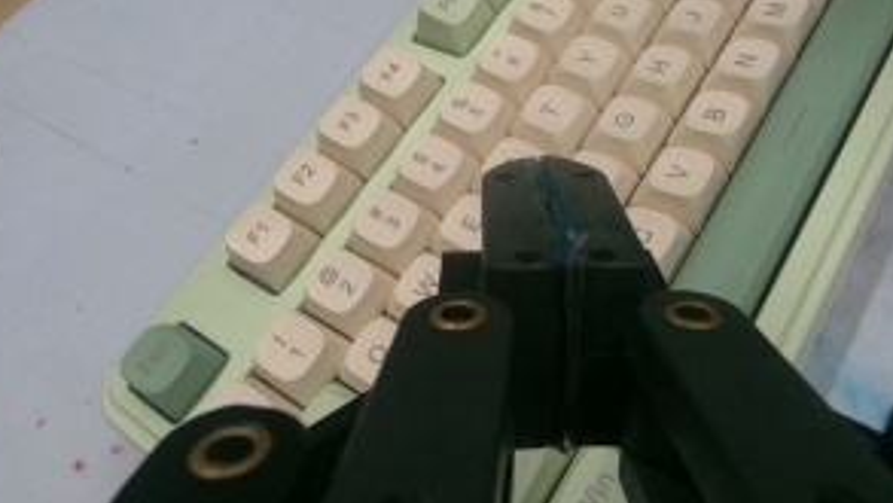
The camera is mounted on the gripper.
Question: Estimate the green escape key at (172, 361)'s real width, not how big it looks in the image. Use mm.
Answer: 19 mm

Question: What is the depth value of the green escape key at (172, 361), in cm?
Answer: 15.3 cm

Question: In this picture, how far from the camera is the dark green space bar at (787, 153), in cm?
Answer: 15.1 cm

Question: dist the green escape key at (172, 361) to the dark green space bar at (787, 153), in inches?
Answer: 5.9 in

